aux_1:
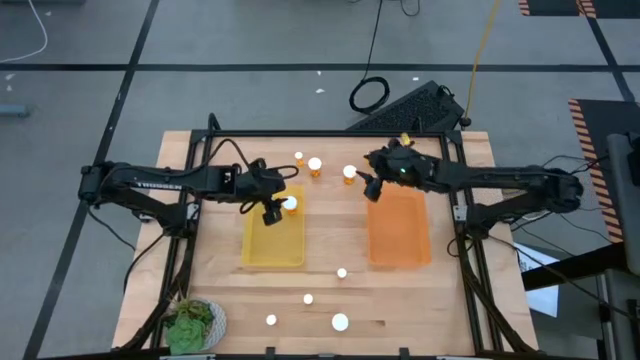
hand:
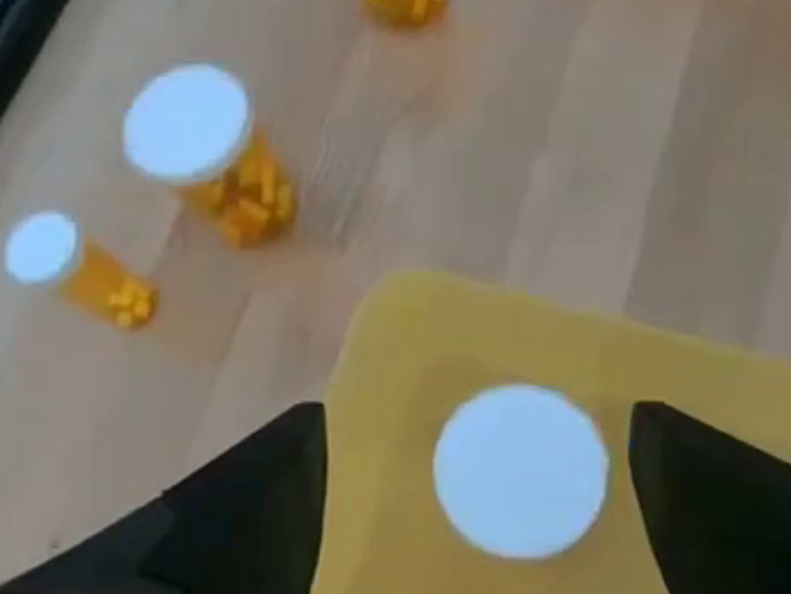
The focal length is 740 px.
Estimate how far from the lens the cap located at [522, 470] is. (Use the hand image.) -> I'd estimate 0.188 m.
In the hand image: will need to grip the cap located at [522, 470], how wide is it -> Approximately 0.044 m.
